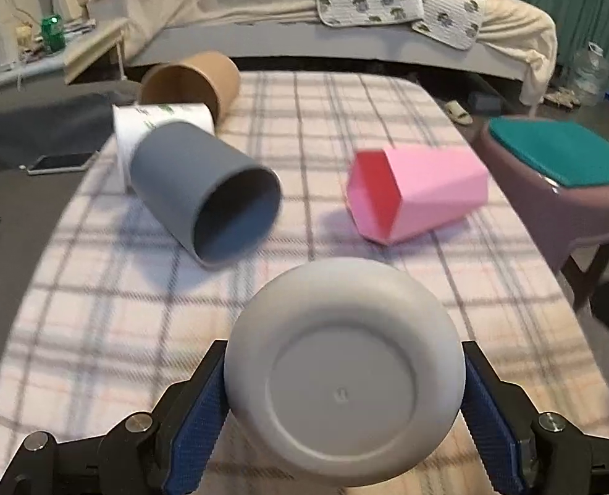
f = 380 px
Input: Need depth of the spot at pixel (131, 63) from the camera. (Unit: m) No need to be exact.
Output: 1.26
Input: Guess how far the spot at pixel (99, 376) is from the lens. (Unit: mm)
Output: 186
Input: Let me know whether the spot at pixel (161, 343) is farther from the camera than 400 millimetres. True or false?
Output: False.
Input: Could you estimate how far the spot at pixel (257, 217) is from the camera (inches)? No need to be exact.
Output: 10
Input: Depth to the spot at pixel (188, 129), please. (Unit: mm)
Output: 248
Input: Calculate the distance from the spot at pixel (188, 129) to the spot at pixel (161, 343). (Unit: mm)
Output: 143
